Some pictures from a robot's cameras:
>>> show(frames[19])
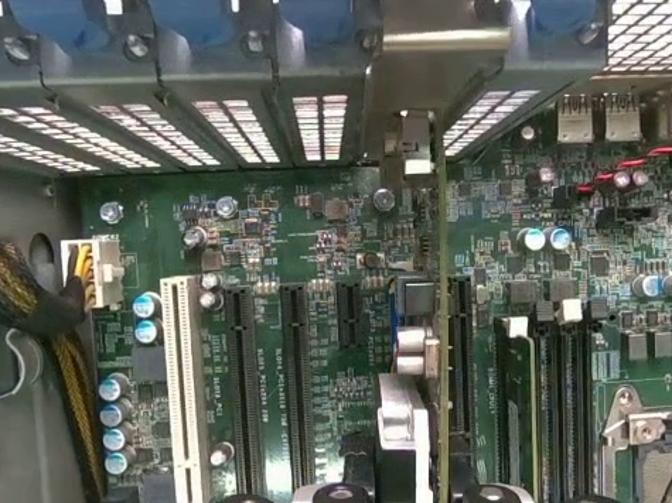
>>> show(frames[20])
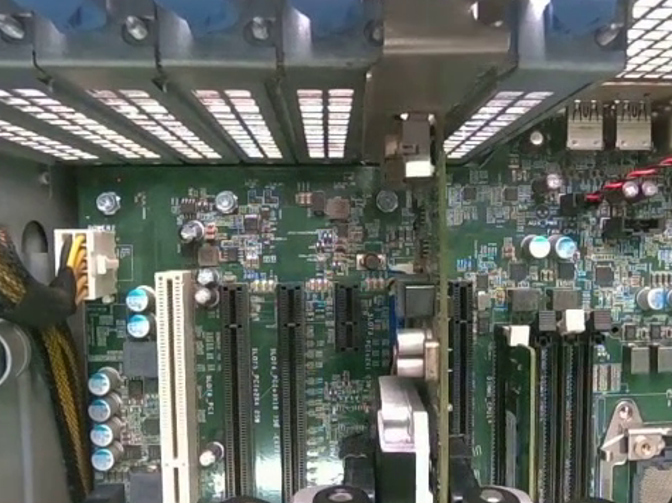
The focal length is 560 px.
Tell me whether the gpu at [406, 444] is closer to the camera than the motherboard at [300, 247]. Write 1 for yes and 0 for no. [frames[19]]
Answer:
1
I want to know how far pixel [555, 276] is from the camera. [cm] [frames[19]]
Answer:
21.1cm or so.
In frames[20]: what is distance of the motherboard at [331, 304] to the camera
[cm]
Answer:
Close to 20.7cm.
